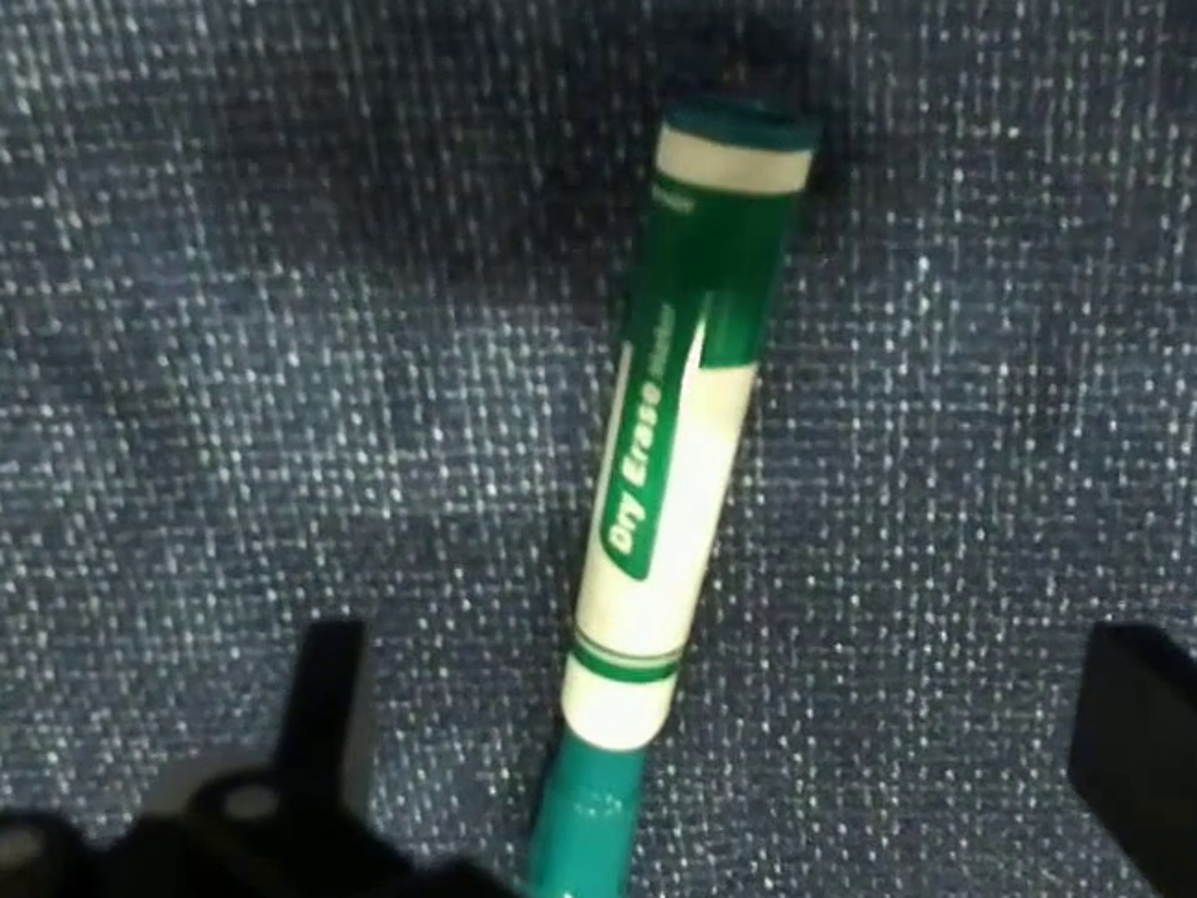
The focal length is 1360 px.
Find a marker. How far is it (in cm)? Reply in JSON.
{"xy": [737, 150], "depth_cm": 16.6}
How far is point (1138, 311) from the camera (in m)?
0.196
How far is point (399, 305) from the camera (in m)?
0.193
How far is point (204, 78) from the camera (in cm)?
17.7
